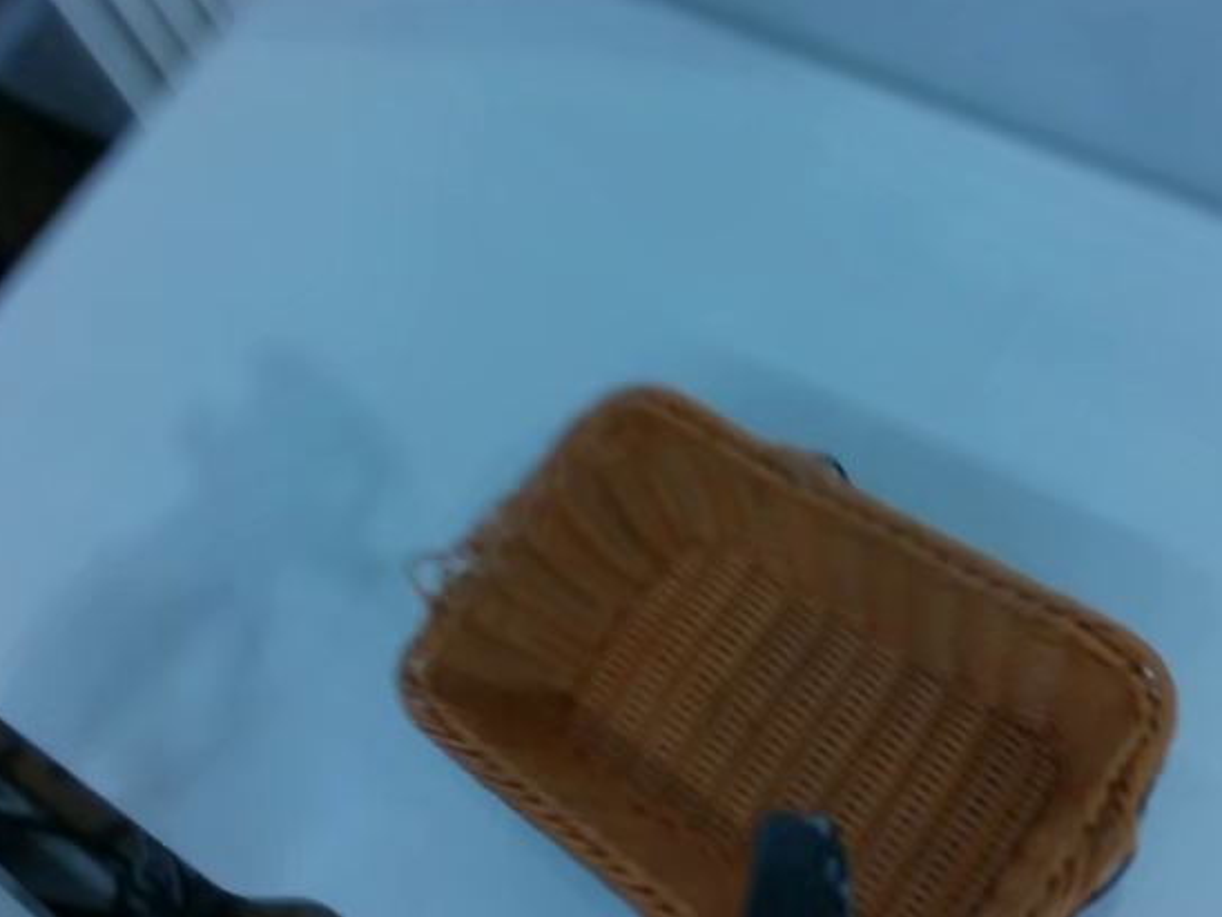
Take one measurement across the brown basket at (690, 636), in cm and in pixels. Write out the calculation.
Real size ≈ 31.9 cm
Edges: (457, 556), (1091, 894)
Apparent size = √((1091 − 457)² + (894 − 556)²) = 718 px
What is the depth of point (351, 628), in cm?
78.6
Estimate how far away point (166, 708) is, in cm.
79.2
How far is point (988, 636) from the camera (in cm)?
60.0
